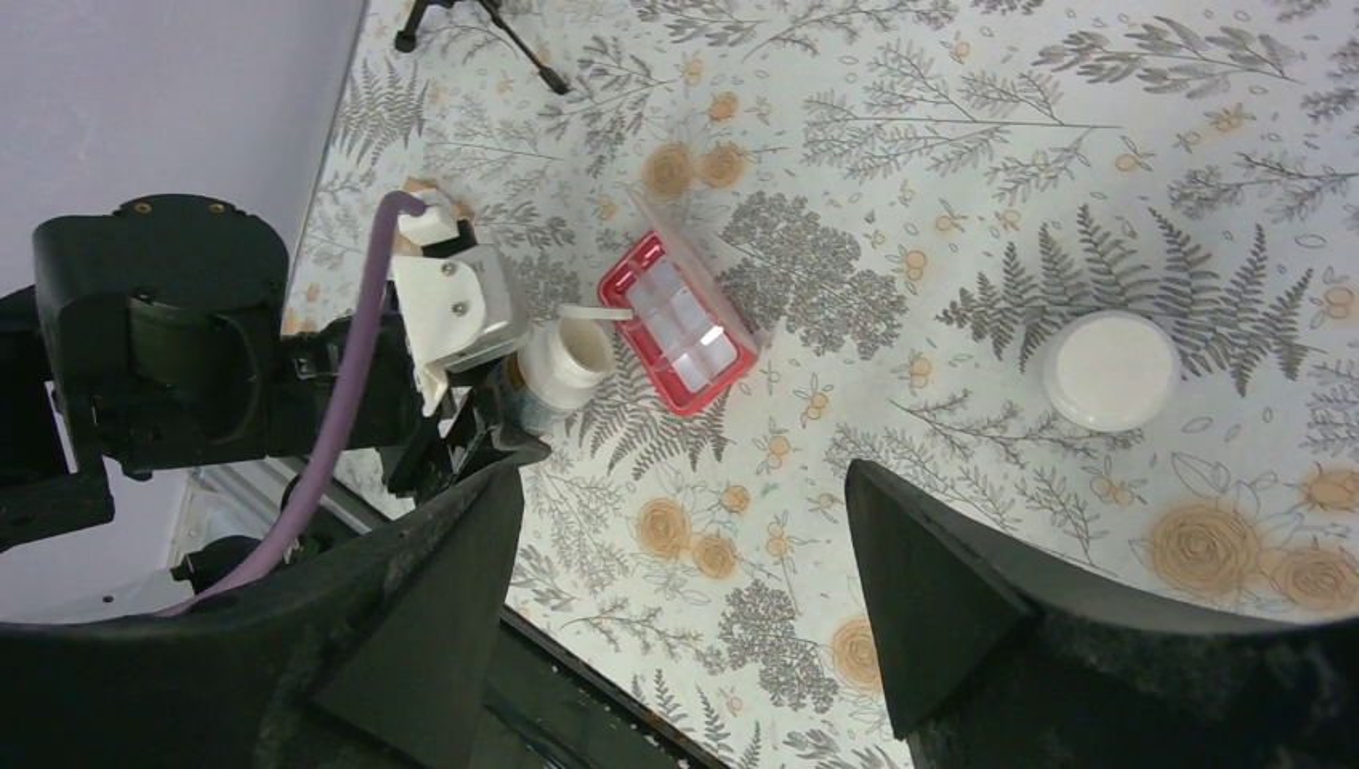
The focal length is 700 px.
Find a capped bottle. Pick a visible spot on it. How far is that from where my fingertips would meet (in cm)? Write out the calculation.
Where the fingertips would meet: at (682, 477), depth ≈ 14.9 cm
Capped bottle: at (1111, 374), depth ≈ 26.4 cm
Forward = object depth − fingertip depth = 26.4 − 14.9 = 11.5 cm
Right of the fingertips ≈ 16.4 cm
Down from the fingertips ≈ -2.5 cm
Total distance = √(forward² + right² + down²) = √(11.5² + 16.4² + (-2.5)²) = 20.2 cm
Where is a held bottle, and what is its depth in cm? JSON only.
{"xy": [566, 361], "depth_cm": 36.8}
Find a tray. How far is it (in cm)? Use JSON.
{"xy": [680, 329], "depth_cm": 45.2}
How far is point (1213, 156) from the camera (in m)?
0.323
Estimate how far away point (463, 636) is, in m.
0.112
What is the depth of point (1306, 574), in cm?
30.0
